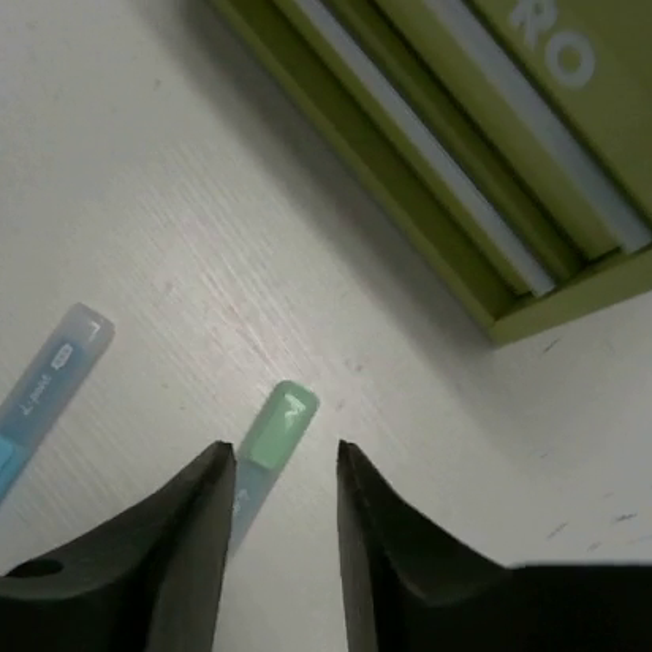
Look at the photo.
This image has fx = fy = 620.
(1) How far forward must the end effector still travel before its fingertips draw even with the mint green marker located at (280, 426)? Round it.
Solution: 0.10 m
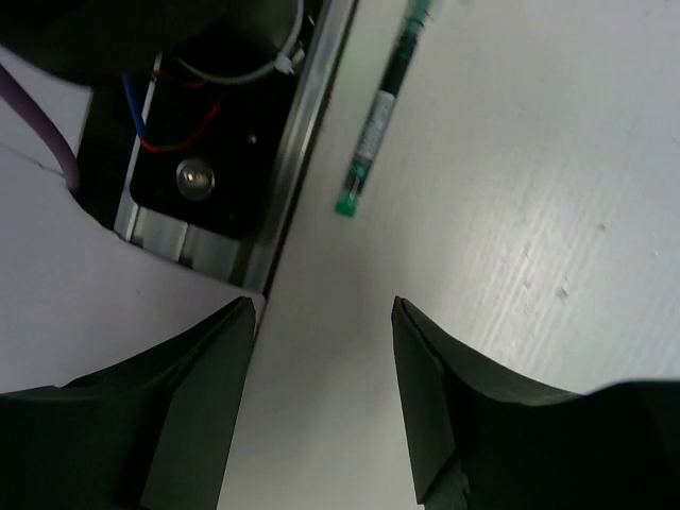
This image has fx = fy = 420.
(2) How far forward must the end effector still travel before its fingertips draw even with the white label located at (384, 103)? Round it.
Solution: 0.10 m
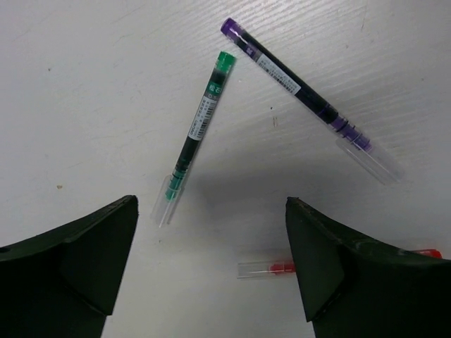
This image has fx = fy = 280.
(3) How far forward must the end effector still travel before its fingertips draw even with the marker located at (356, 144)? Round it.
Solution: 0.04 m
